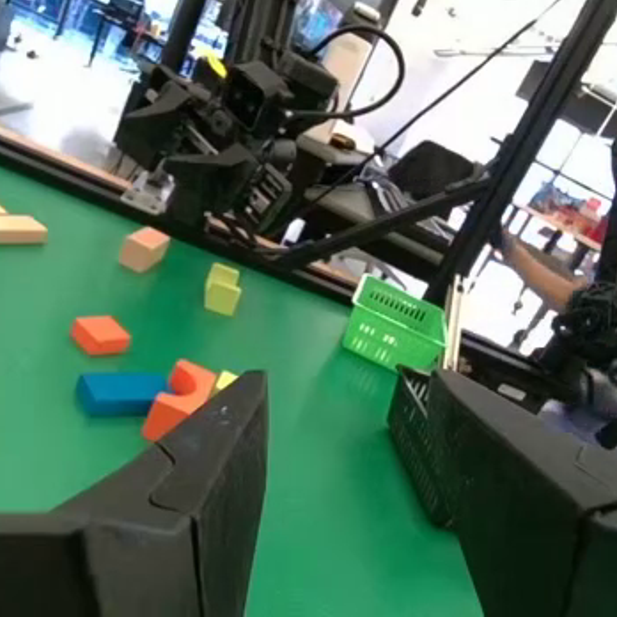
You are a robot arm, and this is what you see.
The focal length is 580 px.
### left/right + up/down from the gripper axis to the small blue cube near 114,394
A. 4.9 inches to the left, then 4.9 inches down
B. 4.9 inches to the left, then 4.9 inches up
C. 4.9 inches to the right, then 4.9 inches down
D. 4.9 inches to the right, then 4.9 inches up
A.

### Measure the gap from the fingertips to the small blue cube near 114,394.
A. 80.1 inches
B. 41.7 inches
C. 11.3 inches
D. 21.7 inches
C.

